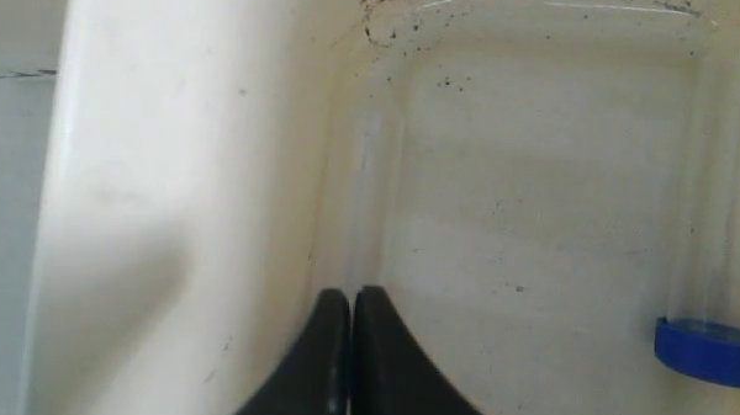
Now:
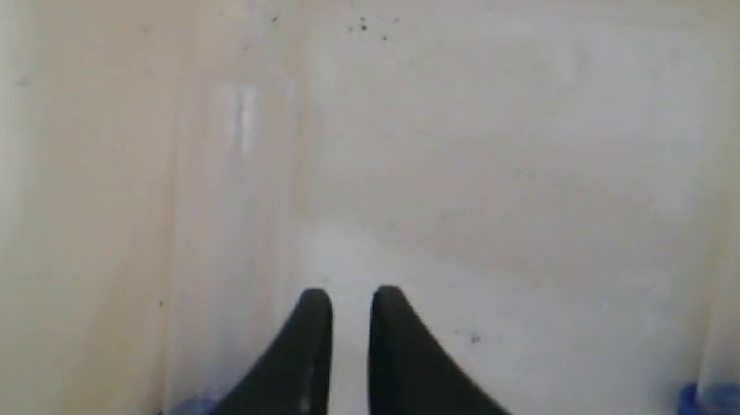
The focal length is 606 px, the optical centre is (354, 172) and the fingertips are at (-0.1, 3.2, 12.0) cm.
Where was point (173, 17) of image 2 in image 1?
[330, 75]
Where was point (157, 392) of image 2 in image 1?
[304, 312]
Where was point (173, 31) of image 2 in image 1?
[329, 84]
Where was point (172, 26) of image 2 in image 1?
[328, 81]
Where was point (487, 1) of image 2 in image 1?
[526, 68]
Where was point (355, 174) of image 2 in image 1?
[439, 177]
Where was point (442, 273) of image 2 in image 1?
[494, 244]
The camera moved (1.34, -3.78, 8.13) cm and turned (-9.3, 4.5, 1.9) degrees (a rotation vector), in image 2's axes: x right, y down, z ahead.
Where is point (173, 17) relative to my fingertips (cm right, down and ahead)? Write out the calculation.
Match in image 1: (330, 75)
Lens distortion: small
With the camera's turn undone = (330, 75) rotated by (9.3, -4.5, -1.9) degrees = (275, -29)
Shift in x = 275 - 173 = 102 px
Pixels from centre = 275 - 354 = -79 px
Depth = (focal length * move right - pixels from centre * move ahead) / shift = (606 * 1.34 - (-79) * 8.13) / 102 = (812.04 - (-642.27)) / 102 = 1454.31 / 102 = 14.3 cm
Right of the camera = (x - centre x) * depth / focal length = (173 - 354) * 14.3 / 606 = -4.3 cm
Down from the camera = (y - centre y) * depth / focal length = (17 - 172) * 14.3 / 606 = -3.7 cm
From the fingertips = (right, down, depth) - fingertips = (-4.3, -3.7, 14.3) - (-0.1, 3.2, 12.0) = (-4.2, -6.9, 2.3) cm
Between the fingers? no
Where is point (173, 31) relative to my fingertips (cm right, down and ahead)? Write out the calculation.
Match in image 1: (329, 84)
Lens distortion: small
With the camera's turn undone = (329, 84) rotated by (9.3, -4.5, -1.9) degrees = (274, -19)
Shift in x = 274 - 173 = 101 px
Pixels from centre = 274 - 354 = -80 px
Depth = (focal length * move right - pixels from centre * move ahead) / shift = (606 * 1.34 - (-80) * 8.13) / 101 = (812.04 - (-650.4)) / 101 = 1462.44 / 101 = 14.5 cm
Right of the camera = (x - centre x) * depth / focal length = (173 - 354) * 14.5 / 606 = -4.3 cm
Down from the camera = (y - centre y) * depth / focal length = (31 - 172) * 14.5 / 606 = -3.4 cm
From the fingertips = (right, down, depth) - fingertips = (-4.3, -3.4, 14.5) - (-0.1, 3.2, 12.0) = (-4.2, -6.6, 2.5) cm
Between the fingers? no
